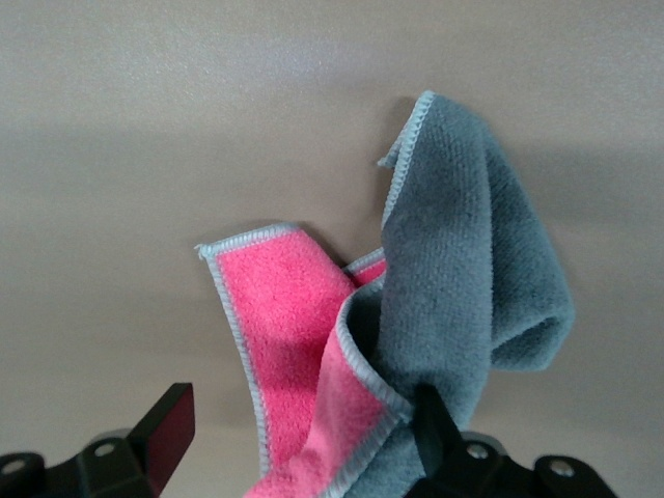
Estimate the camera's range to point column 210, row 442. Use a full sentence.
Looking through the camera, point column 210, row 442 is about 240 mm away.
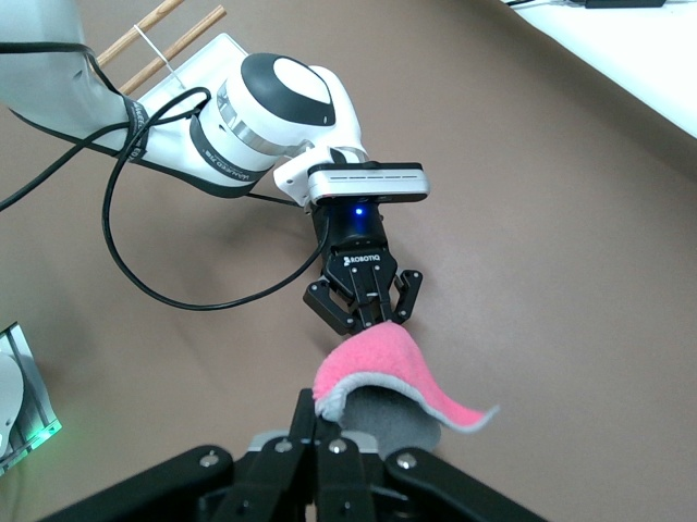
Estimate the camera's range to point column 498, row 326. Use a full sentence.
Looking through the camera, point column 498, row 326 is about 519 mm away.
